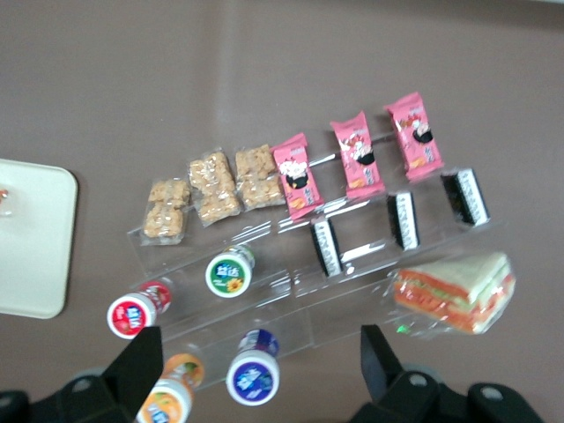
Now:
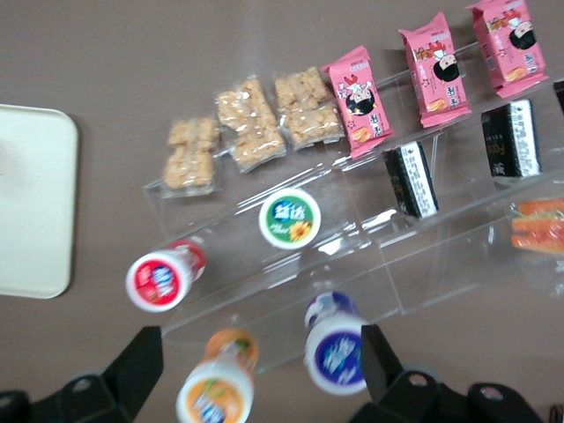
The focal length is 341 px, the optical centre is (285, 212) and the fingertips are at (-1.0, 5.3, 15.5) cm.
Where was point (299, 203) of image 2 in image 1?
[235, 265]
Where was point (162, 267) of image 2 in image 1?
[133, 307]
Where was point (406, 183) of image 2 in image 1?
[319, 250]
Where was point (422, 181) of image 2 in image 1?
[330, 250]
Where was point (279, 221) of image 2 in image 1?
[220, 277]
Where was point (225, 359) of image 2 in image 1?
[174, 377]
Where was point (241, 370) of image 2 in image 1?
[184, 386]
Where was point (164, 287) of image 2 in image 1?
[134, 322]
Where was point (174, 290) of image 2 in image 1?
[141, 325]
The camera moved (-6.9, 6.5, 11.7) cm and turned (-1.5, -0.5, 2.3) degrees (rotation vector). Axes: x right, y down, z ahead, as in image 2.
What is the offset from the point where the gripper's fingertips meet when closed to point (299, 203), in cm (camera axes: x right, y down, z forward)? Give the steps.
Match in image 1: (235, 265)
Lens distortion: small
Without the rotation = (235, 265) rotated by (1.5, 0.5, -2.3) degrees = (240, 258)
Shift in x = 240 - 299 = -59 px
Pixels from centre = 240 - 285 = -45 px
Depth = (focal length * move right - pixels from centre * move ahead) / shift = (341 * (-6.9) - (-45) * 11.7) / (-59) = (-2352.9 - (-526.5)) / (-59) = -1826.4 / (-59) = 31.0 cm
Right of the camera = (x - centre x) * depth / focal length = (299 - 285) * 31.0 / 341 = 1.3 cm
Down from the camera = (y - centre y) * depth / focal length = (203 - 212) * 31.0 / 341 = -0.8 cm
From the fingertips = (right, down, depth) - fingertips = (1.3, -0.8, 31.0) - (-1.0, 5.3, 15.5) = (2.3, -6.1, 15.5) cm
Would the fingertips close on that exact spot? no
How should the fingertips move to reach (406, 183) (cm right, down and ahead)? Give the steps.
Match in image 1: (319, 250)
Lens distortion: small
Without the rotation = (319, 250) rotated by (1.5, 0.5, -2.3) degrees = (323, 240)
Shift in x = 323 - 406 = -83 px
Pixels from centre = 323 - 285 = 38 px
Depth = (focal length * move right - pixels from centre * move ahead) / shift = (341 * (-6.9) - 38 * 11.7) / (-83) = (-2352.9 - 444.6) / (-83) = -2797.5 / (-83) = 33.7 cm
Right of the camera = (x - centre x) * depth / focal length = (406 - 285) * 33.7 / 341 = 12.0 cm
Down from the camera = (y - centre y) * depth / focal length = (183 - 212) * 33.7 / 341 = -2.9 cm
From the fingertips = (right, down, depth) - fingertips = (12.0, -2.9, 33.7) - (-1.0, 5.3, 15.5) = (13.0, -8.2, 18.2) cm
Would the fingertips close on that exact spot? no
